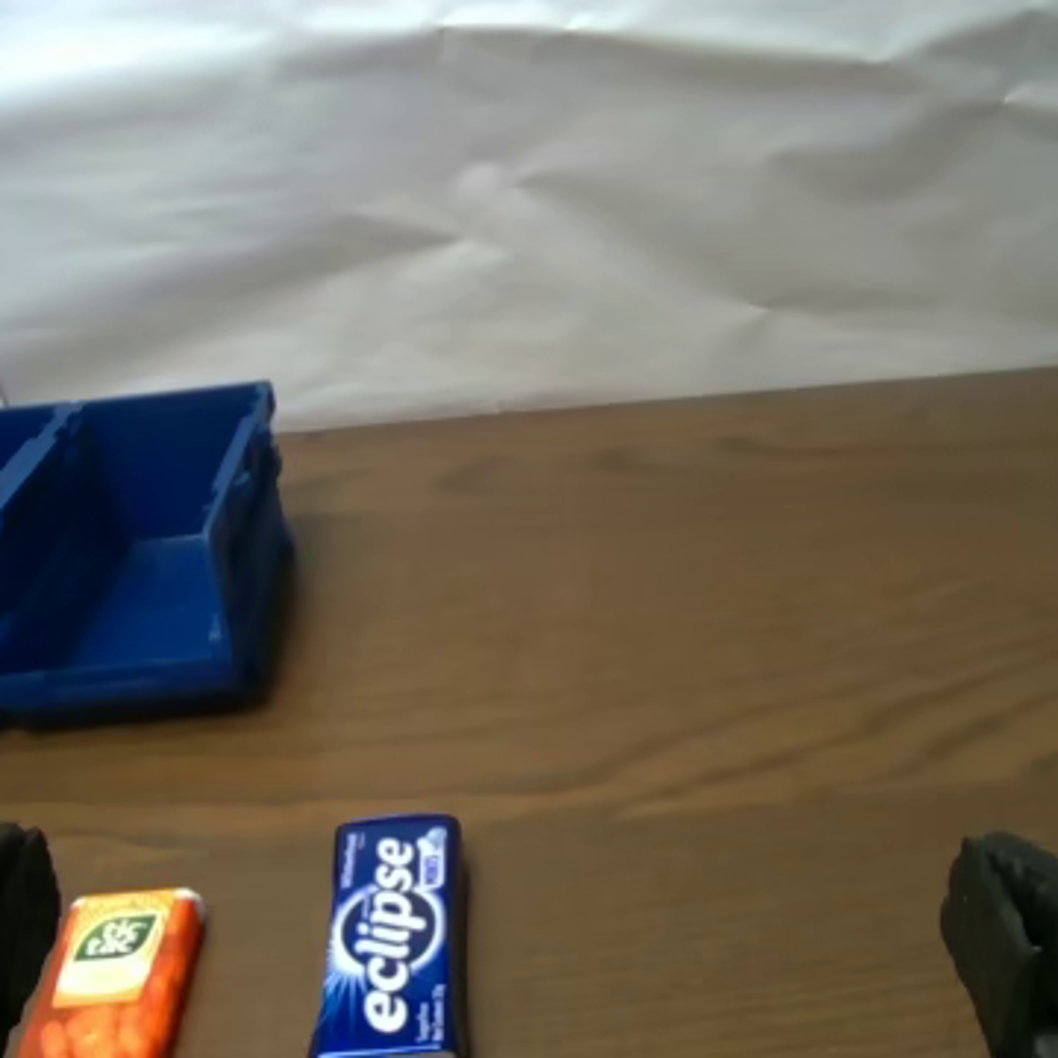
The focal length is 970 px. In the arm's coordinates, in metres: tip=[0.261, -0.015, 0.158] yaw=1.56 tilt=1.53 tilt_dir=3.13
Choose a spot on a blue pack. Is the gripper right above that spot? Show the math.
Blue pack: at (389, 938)
Spot straight below the gripper: below the picture
Gap right in the picture ≈ -0.046 m
Gap up in the picture ≈ 0.097 m
Picture right, in the arm's axes = (cos(yaw), sin(yaw)) = (cos(1.56), sin(1.56)) = (0.011, 1.000)
Picture up, in the arm's axes = (-sin(yaw), cos(yaw)) = (-1.000, 0.011)
Move = gap right · picture right + gap up · picture up = -0.046 · (0.011, 1.000) + 0.097 · (-1.000, 0.011) = (-0.098, -0.045) m
New position = tip + move = (0.261, -0.015) + (-0.098, -0.045) = (0.163, -0.060) m
Distance to move = √((-0.098)² + (-0.045)²) = 0.108 m
Lined up (within 0.02 m)? 0.108 ≥ 0.02, so no
